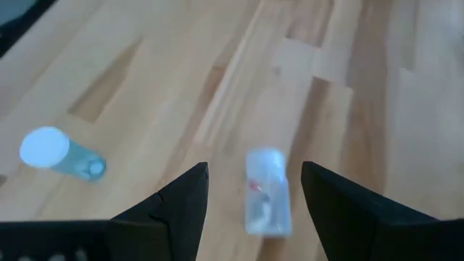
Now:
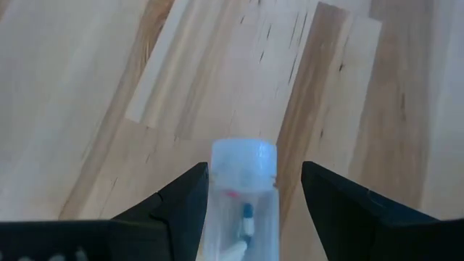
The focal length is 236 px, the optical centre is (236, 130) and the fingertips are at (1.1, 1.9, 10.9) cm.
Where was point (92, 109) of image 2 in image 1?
[173, 135]
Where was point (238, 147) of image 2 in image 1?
[260, 155]
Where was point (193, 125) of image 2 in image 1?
[235, 146]
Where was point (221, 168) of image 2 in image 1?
[249, 171]
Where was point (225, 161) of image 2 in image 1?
[252, 166]
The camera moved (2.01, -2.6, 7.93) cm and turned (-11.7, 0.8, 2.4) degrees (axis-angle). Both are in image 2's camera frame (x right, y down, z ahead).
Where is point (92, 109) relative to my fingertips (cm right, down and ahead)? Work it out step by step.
In image 1: (173, 135)
Lens distortion: small
With the camera's turn undone = (173, 135) rotated by (11.7, -0.8, -2.4) degrees = (168, 89)
Shift in x = 168 − 92 = 76 px
Pixels from centre = 168 − 236 = -68 px
Depth = (focal length × move right − pixels from centre × move ahead) / shift = (236 × 2.01 − (-68) × 7.93) / 76 = (474.36 − (-539.24)) / 76 = 1013.6 / 76 = 13.3 cm
Right of the camera = (x − centre x) × depth / focal length = (92 − 236) × 13.3 / 236 = -8.1 cm
Down from the camera = (y − centre y) × depth / focal length = (109 − 130) × 13.3 / 236 = -1.2 cm
Offset = (right, down, depth) − fingertips = (-8.1, -1.2, 13.3) − (1.1, 1.9, 10.9) = (-9.2, -3.1, 2.4) cm
Would closing now pinch that exact spot? no
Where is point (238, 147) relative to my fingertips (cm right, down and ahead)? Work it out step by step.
In image 1: (260, 155)
Lens distortion: small
With the camera's turn undone = (260, 155) rotated by (11.7, -0.8, -2.4) degrees = (257, 106)
Shift in y = 106 − 147 = -41 px
Pixels from centre = 106 − 130 = -24 px
Depth = (focal length × move down − pixels from centre × move ahead) / shift = (236 × (-2.6) − (-24) × 7.93) / (-41) = (-613.6 − (-190.32)) / (-41) = -423.28 / (-41) = 10.3 cm
Right of the camera = (x − centre x) × depth / focal length = (238 − 236) × 10.3 / 236 = 0.1 cm
Down from the camera = (y − centre y) × depth / focal length = (147 − 130) × 10.3 / 236 = 0.7 cm
Offset = (right, down, depth) − fingertips = (0.1, 0.7, 10.3) − (1.1, 1.9, 10.9) = (-1.0, -1.2, -0.6) cm
Would closing now pinch that exact spot? maybe
